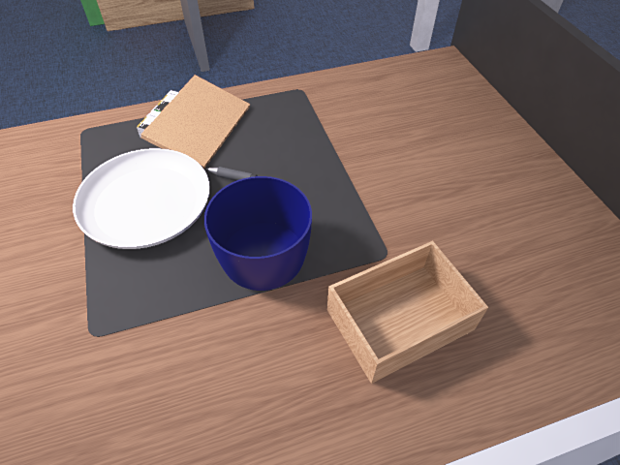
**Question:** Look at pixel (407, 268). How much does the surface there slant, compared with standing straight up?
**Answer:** 1 deg

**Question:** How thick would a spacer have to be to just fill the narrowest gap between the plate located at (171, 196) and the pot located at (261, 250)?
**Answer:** 0.043 meters

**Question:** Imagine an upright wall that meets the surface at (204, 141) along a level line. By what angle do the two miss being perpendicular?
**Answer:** 18 deg

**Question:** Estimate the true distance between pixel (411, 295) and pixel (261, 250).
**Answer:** 0.217 meters

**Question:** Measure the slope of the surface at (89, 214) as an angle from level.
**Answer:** 26 deg

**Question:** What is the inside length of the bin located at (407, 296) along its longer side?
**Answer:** 0.146 meters

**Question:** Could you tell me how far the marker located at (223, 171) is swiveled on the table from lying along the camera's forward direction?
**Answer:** 75 deg

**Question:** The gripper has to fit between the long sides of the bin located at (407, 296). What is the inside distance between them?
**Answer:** 0.102 meters

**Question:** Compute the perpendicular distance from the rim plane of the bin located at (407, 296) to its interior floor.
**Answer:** 0.054 meters

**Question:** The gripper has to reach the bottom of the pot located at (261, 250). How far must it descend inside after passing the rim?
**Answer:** 0.086 meters

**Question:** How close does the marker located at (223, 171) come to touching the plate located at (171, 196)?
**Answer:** 0.016 meters

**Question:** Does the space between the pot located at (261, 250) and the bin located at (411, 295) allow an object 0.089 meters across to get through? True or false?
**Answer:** false

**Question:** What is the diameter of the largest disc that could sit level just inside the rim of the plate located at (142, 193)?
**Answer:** 0.193 meters

